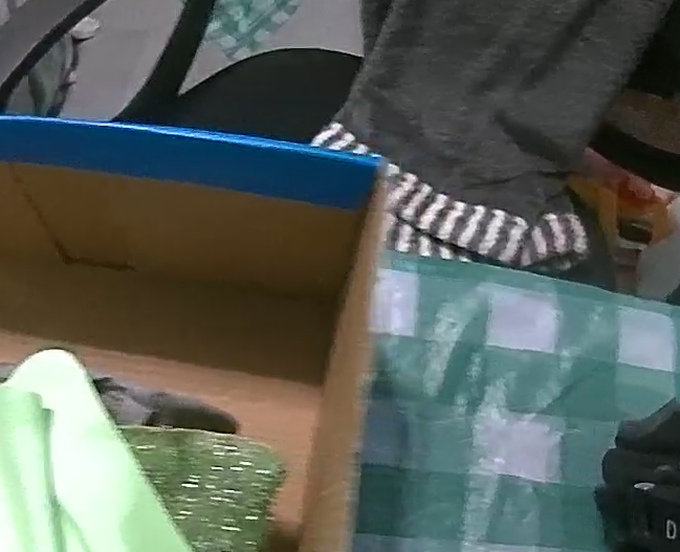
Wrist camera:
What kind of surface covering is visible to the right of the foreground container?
A green and white checked covering.
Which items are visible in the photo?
A cardboard box with a blue edge, a light green item, a sparkly green item, a dark grey item, a checked covering and a grey garment with a striped edge are visible.
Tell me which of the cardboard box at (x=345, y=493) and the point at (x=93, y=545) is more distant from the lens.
point at (x=93, y=545)
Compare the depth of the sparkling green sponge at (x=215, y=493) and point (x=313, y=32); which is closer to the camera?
sparkling green sponge at (x=215, y=493)
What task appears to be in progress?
Possibly placing items into or removing them from a box.
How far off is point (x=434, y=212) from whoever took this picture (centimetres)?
55.6
